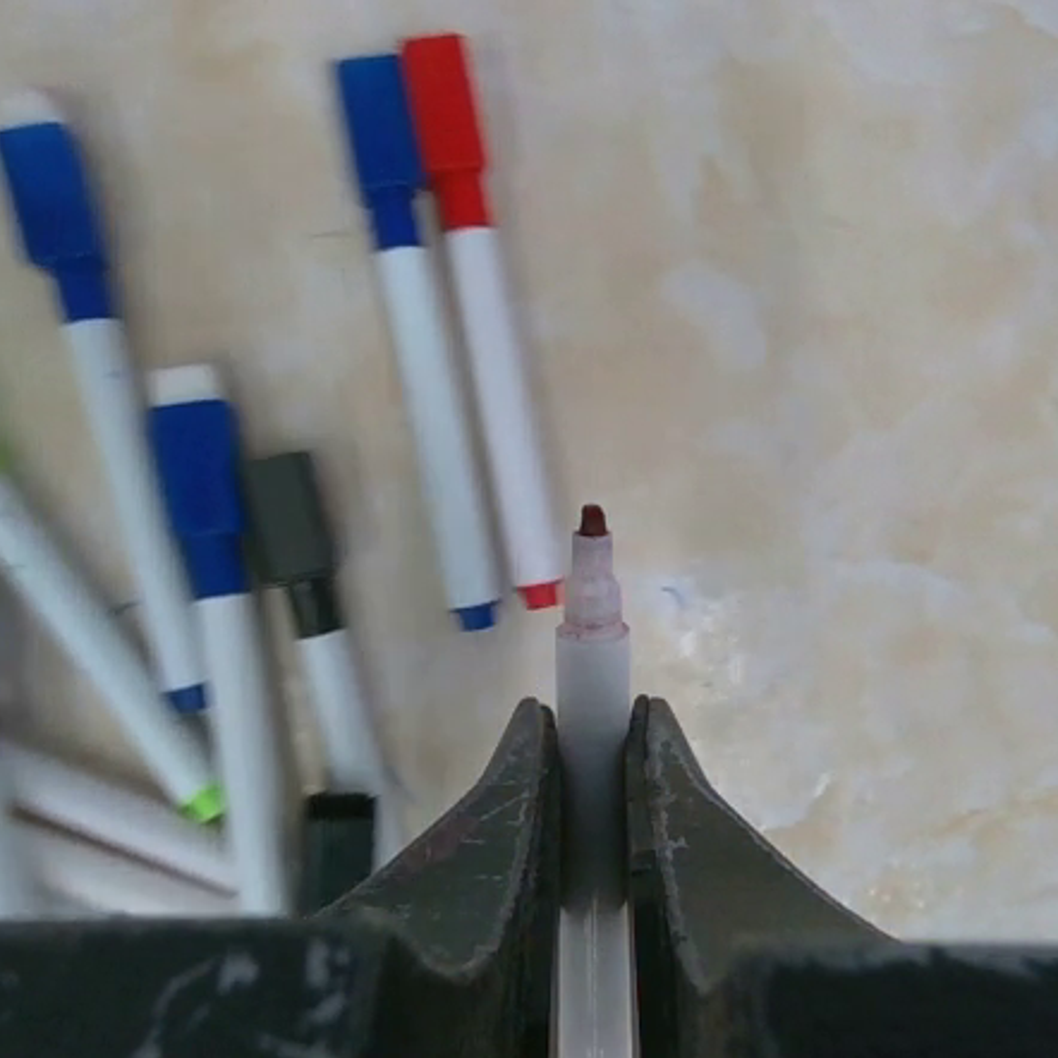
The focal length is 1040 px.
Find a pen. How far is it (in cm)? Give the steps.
Location: (37, 149)
Edge pixels: (20, 95), (200, 708)
Apparent span = √((200 - 20)² + (708 - 95)²) = 639 px
Real span ≈ 11.2 cm
Depth = focal length · real span / apparent span = 1040 · 11.2 / 639 = 18.2 cm
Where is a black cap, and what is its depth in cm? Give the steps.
Location: (283, 489)
Edge pixels: (270, 456), (315, 635)
Apparent span = √((315 - 270)² + (635 - 456)²) = 185 px
Real span ≈ 3.3 cm
Depth = focal length · real span / apparent span = 1040 · 3.3 / 185 = 18.6 cm
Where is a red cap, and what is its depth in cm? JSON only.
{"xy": [432, 53], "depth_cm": 18.2}
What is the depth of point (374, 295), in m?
0.196
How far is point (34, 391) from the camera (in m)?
0.187
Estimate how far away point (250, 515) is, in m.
0.185
